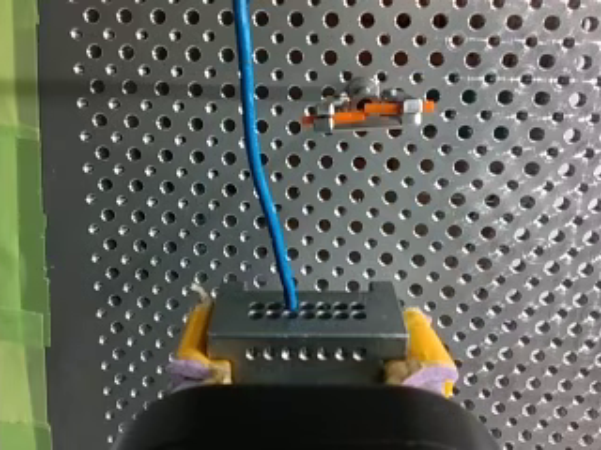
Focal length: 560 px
Guess how far the orange clip seen at (369, 113) is from the lens. Measure in cm. Digits only.
Answer:
17.7
Which sits further from the lens, point (0, 347) or point (316, 45)?
Answer:
point (0, 347)
What's the range from the camera to point (156, 332)? Measure in cm. Digits only.
Answer:
38.3
Say the depth of point (132, 368). Measure in cm. Digits only.
Answer:
39.6
From the camera, how far is point (192, 254)? Measure in cm. Digits only.
Answer:
36.6
Tell me how far into the scene point (385, 62) sits, measured from the camera. Measure in cm. Digits only.
Answer:
32.4
Find the real distance, not the image one, between point (132, 368) and the orange clip seen at (369, 113). Measure in cm. Digits only.
Answer:
29.3
Where along the depth axis is point (231, 119), counting from the camera? Measure in cm. Digits only.
Answer:
34.2
